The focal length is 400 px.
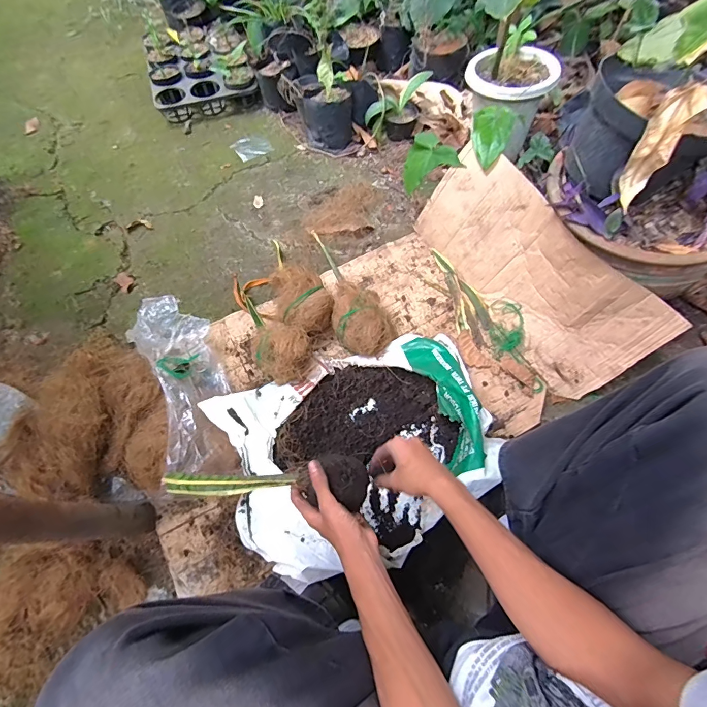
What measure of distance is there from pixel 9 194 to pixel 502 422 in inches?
55.64

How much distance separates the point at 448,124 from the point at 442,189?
0.397 metres

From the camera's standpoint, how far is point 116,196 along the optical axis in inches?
43.90

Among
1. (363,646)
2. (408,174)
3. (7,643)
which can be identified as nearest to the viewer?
(363,646)

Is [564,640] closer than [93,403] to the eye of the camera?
Yes

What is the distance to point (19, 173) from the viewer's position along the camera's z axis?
117.0cm

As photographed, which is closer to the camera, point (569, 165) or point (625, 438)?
point (625, 438)

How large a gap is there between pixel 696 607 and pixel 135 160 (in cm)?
148.2

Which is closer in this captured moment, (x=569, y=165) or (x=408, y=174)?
(x=569, y=165)

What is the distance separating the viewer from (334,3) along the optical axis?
4.272 feet

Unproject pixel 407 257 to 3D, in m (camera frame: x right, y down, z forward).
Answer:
(0.125, -0.223, 0.931)

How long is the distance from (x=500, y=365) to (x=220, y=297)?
0.628 metres

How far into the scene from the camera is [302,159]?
45.21 inches

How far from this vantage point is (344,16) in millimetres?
1320

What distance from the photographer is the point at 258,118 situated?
50.04 inches

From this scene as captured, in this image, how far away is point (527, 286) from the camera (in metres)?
0.813

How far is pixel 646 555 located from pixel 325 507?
0.328m

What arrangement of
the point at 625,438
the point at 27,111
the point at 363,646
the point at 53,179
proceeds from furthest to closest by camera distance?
the point at 27,111 → the point at 53,179 → the point at 363,646 → the point at 625,438

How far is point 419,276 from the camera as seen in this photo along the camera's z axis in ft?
2.990

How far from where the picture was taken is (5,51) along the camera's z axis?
150.6cm

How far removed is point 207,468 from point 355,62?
125.2 cm

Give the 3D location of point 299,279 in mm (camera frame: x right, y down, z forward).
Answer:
(-105, -146, 791)

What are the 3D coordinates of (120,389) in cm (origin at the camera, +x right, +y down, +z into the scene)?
(-42.2, 6.6, 72.8)
